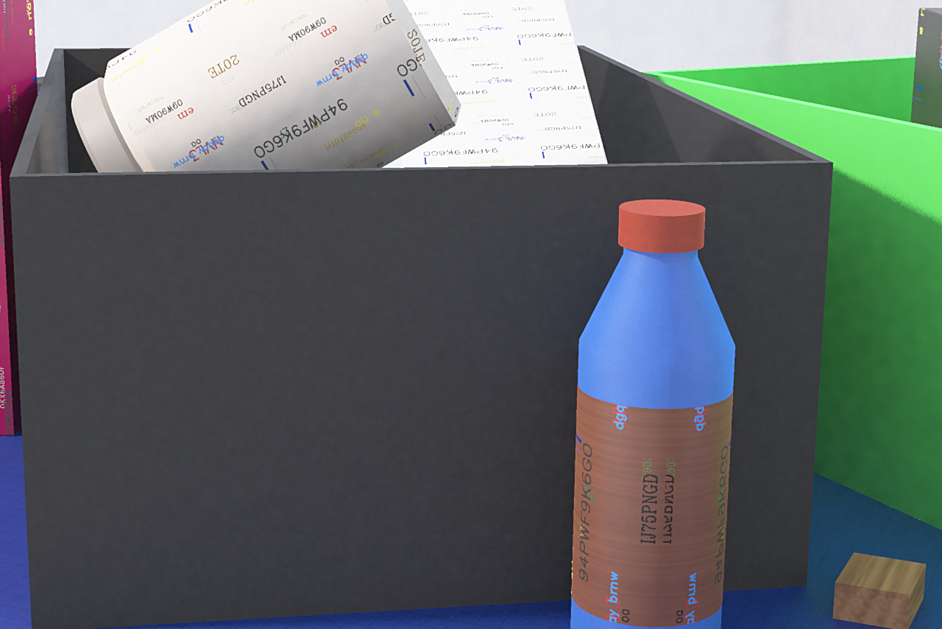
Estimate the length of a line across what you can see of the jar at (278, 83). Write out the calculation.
True size ≈ 14.4 cm
Edge pixels: (80, 87), (448, 81)
Size in pixels = √((448 − 80)² + (87 − 81)²) = 368 px
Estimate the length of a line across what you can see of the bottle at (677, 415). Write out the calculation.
True size ≈ 5.4 cm
Edge pixels: (577, 412), (731, 418)
Size in pixels = √((731 − 577)² + (418 − 412)²) = 154 px
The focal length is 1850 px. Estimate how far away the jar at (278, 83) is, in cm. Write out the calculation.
Depth = focal length × true size / size in pixels = 1850 × 14.4 / 368 = 72.4 cm
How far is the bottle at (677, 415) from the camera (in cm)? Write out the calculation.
Depth = focal length × true size / size in pixels = 1850 × 5.4 / 154 = 64.9 cm
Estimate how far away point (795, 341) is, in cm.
70.9
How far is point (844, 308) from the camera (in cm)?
83.7
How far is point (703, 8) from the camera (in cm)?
480.7
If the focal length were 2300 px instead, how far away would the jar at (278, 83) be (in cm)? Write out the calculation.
Depth = focal length × true size / size in pixels = 2300 × 14.4 / 368 = 90.0 cm
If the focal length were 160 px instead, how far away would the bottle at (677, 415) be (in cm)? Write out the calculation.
Depth = focal length × true size / size in pixels = 160 × 5.4 / 154 = 5.6 cm
